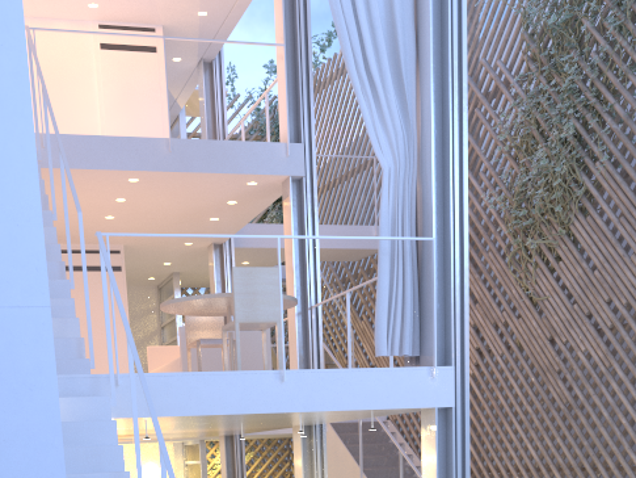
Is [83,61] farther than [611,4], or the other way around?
[83,61]

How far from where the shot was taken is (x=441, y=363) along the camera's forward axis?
4783 mm

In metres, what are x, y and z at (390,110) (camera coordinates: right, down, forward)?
(0.29, -0.46, 4.94)

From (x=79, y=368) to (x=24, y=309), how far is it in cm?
230

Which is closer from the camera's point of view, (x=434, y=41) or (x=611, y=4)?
(x=434, y=41)

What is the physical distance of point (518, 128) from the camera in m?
7.57

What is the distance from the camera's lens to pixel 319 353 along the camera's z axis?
257 inches

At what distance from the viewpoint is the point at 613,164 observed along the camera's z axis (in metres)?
6.71

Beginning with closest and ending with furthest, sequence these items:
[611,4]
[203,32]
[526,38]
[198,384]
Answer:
1. [198,384]
2. [611,4]
3. [526,38]
4. [203,32]

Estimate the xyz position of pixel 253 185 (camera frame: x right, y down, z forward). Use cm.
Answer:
(-37, -27, 681)

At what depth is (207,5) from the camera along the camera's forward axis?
7.71 metres

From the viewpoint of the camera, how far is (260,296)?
466 cm

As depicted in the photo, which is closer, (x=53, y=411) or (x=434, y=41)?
(x=53, y=411)

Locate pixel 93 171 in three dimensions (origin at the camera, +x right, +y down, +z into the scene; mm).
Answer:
(-1180, -325, 6317)

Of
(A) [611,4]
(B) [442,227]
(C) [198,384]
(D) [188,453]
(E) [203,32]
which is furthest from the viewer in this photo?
(D) [188,453]

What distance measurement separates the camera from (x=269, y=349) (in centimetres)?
607

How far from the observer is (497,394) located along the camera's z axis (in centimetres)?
738

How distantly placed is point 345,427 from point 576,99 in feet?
9.25

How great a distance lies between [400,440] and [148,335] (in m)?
2.72

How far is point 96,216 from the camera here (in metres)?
7.34

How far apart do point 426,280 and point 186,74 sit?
4.43m

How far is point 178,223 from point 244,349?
1849mm

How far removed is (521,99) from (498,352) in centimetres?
144
